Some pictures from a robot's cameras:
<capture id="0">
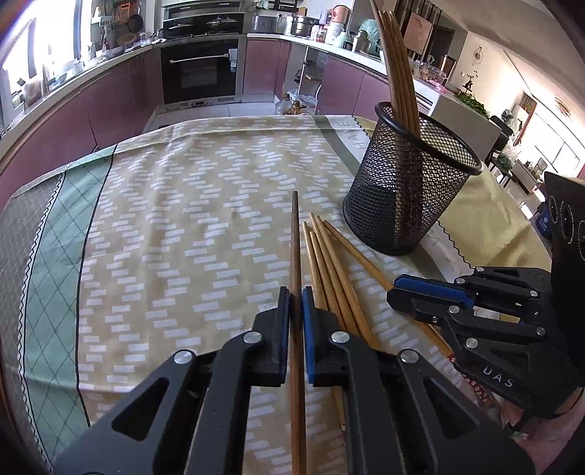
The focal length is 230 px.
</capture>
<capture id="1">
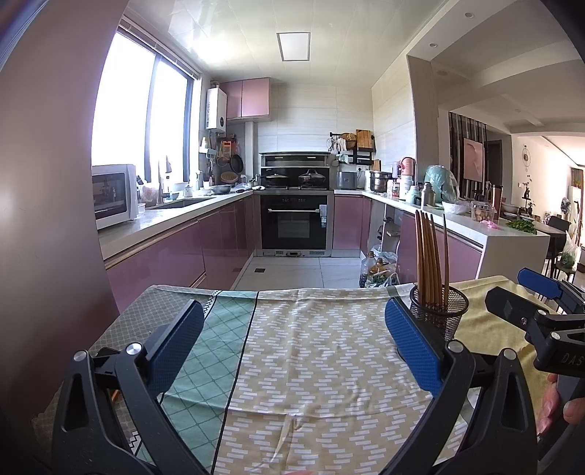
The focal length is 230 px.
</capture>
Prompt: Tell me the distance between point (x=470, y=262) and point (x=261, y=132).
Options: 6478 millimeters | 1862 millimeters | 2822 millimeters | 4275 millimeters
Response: 2822 millimeters

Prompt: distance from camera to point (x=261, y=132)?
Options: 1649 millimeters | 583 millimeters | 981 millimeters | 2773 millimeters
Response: 2773 millimeters

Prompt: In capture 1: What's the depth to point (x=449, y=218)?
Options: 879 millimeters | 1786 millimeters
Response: 879 millimeters

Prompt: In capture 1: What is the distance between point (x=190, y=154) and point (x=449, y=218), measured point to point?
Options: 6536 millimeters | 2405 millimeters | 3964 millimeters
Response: 2405 millimeters

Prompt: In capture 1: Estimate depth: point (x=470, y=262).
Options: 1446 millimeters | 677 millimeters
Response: 677 millimeters

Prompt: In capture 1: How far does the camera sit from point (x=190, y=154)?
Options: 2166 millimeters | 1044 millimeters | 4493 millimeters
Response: 2166 millimeters

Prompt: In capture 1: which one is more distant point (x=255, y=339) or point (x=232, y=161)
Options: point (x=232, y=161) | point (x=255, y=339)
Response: point (x=232, y=161)

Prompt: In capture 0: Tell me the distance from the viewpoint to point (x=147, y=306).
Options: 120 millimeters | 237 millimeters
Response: 120 millimeters

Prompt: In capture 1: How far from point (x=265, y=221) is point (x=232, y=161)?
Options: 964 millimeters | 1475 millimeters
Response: 964 millimeters

